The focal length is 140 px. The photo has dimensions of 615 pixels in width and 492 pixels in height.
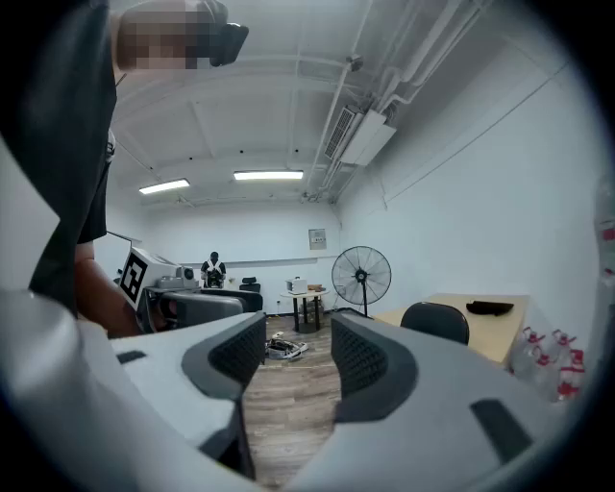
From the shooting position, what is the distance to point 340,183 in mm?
3542

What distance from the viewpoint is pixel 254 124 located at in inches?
78.39

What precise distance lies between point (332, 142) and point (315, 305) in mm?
2924

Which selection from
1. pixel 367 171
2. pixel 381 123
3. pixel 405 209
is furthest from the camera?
pixel 367 171

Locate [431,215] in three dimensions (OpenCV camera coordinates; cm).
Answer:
(165.3, -38.2, 139.9)

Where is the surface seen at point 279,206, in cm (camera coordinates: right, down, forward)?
(-54.6, -115.5, 402.4)

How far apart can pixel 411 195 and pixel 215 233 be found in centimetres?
433.0

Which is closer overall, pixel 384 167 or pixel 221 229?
pixel 384 167

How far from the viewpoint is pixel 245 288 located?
3481 mm

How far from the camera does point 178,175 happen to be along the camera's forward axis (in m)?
2.642

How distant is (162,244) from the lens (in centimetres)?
333.5

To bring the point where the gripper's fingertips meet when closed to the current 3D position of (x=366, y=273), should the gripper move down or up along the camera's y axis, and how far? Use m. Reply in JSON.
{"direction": "down", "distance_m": 0.313}

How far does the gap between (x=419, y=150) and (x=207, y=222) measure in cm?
477.7

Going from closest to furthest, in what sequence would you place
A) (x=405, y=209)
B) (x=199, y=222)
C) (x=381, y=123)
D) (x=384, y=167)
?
(x=381, y=123) < (x=405, y=209) < (x=384, y=167) < (x=199, y=222)

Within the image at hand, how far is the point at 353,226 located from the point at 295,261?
1.768m

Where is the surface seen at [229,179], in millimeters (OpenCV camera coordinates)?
(-1667, -1631, 3131)

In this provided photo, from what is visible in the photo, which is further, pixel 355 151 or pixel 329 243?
pixel 329 243

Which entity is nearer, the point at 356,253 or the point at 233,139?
the point at 356,253

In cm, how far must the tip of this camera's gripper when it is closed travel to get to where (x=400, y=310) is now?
145.1

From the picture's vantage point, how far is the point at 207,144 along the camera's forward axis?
7.164 ft

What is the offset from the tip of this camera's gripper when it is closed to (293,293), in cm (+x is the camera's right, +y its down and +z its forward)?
(-8.0, 81.8, 249.9)

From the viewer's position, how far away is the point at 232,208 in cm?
382.2

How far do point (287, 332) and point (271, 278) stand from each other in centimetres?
150.5

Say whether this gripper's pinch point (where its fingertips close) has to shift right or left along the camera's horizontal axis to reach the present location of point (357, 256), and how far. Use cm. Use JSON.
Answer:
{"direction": "right", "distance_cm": 82.5}

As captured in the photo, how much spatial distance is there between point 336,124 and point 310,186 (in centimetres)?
201.5

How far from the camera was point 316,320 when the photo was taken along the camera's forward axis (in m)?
2.719

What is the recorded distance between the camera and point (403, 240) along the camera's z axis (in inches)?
75.65
